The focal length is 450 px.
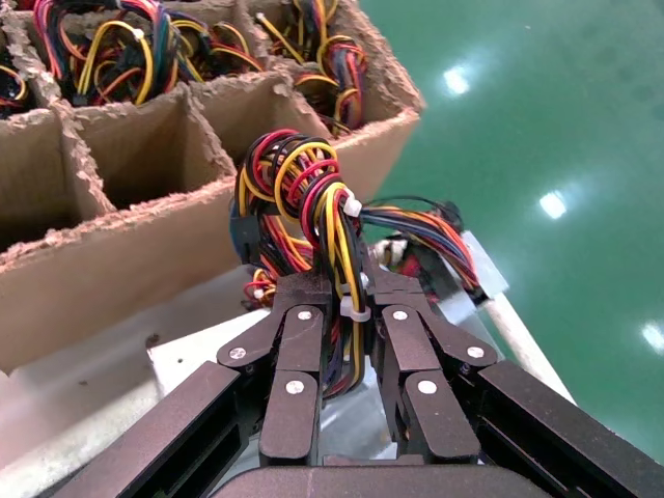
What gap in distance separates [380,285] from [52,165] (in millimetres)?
297

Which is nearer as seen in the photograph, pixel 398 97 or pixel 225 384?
pixel 225 384

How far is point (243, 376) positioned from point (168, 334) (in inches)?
16.56

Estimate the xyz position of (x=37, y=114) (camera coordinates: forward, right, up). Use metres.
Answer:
(0.286, -0.191, 0.087)

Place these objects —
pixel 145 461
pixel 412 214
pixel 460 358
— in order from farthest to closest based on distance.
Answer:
1. pixel 412 214
2. pixel 460 358
3. pixel 145 461

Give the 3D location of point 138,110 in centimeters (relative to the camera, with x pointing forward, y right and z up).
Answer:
(32.8, -14.3, 10.2)

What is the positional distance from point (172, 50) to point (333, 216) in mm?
255

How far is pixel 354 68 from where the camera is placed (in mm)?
395

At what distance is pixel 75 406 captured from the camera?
16.59 inches

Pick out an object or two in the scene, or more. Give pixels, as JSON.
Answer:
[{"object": "wires", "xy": [306, 196]}]

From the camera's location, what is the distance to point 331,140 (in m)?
0.378

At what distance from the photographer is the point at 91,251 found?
0.259m

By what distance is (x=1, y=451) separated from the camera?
385mm

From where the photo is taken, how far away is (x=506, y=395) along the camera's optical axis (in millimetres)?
90

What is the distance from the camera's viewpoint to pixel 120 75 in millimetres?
338

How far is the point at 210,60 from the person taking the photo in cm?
39.1

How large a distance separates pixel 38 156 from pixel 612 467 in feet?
1.161

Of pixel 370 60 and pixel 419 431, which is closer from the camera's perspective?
pixel 419 431
